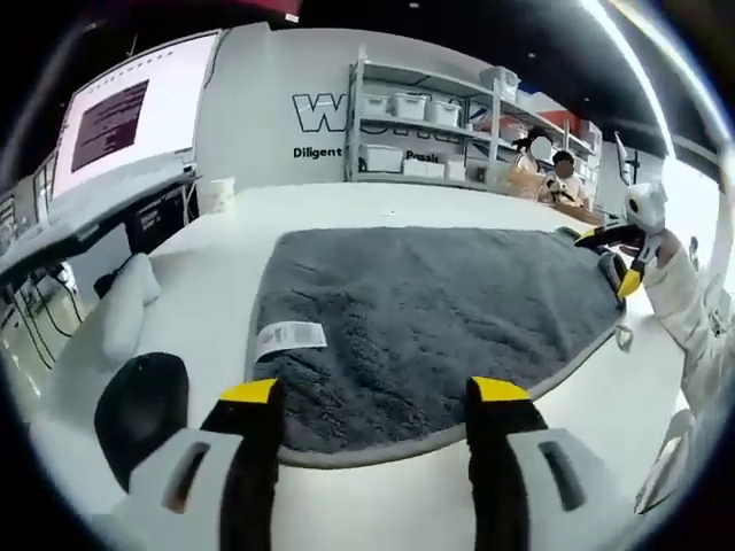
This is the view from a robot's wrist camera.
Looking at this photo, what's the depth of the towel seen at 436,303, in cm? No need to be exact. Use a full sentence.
The range from the camera to the towel seen at 436,303 is 21 centimetres.
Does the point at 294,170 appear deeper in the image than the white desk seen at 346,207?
yes
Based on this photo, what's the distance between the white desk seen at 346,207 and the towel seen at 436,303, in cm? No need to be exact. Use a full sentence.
The distance from the white desk seen at 346,207 to the towel seen at 436,303 is 41 centimetres.
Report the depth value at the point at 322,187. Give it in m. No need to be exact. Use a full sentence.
The z-distance from the camera to the point at 322,187 is 0.87 metres.
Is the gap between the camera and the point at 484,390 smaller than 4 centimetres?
no
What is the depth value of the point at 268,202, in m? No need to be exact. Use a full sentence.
In this image, the depth of the point at 268,202 is roughly 0.62 metres.
